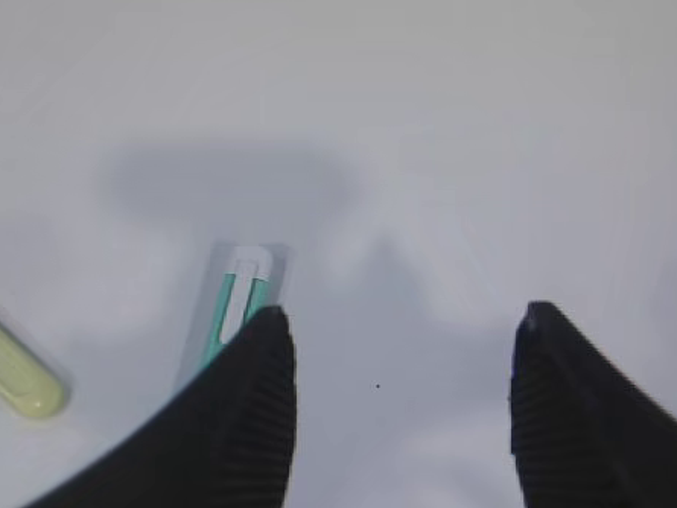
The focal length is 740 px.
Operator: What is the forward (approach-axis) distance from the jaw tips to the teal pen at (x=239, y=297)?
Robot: 0.125m.
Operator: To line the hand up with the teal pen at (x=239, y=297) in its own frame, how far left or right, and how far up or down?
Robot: Left by 0.055m; down by 0.078m.
